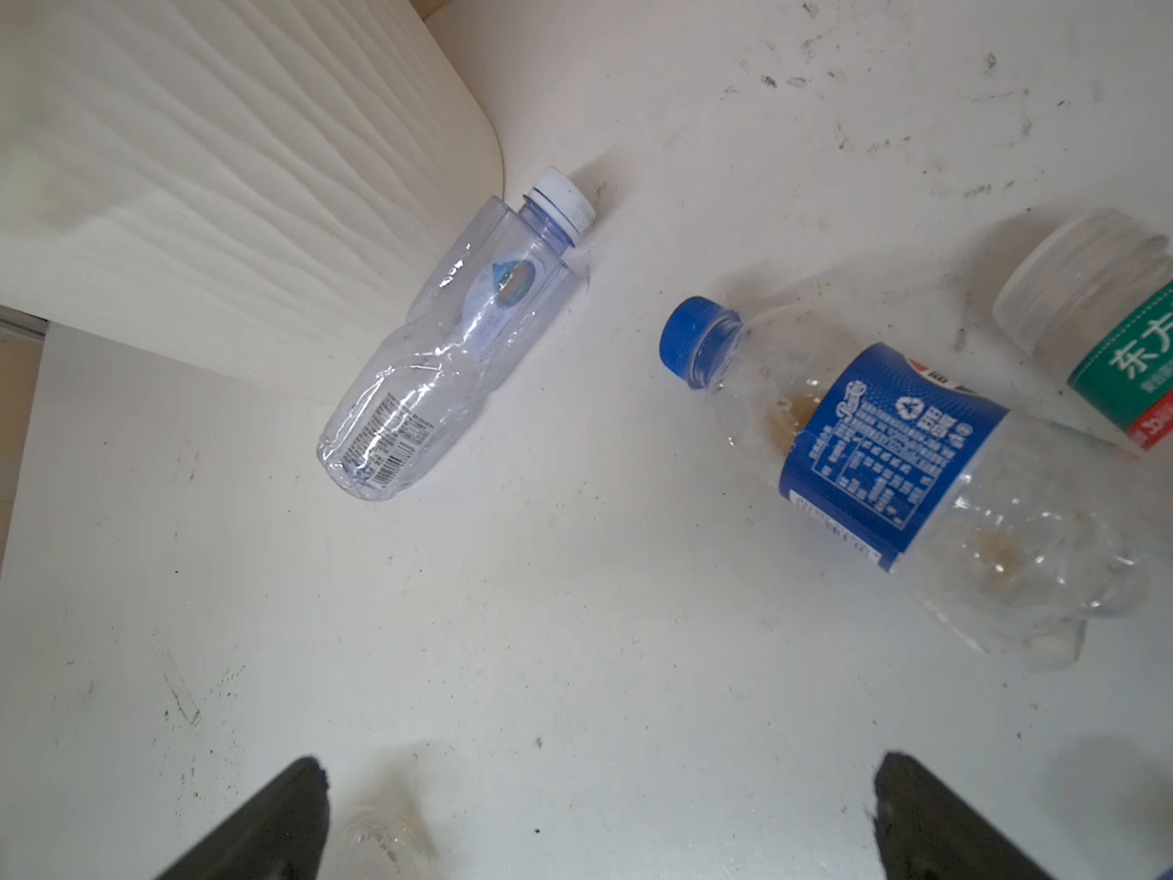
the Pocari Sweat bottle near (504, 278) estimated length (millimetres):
181
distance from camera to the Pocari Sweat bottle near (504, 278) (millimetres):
259
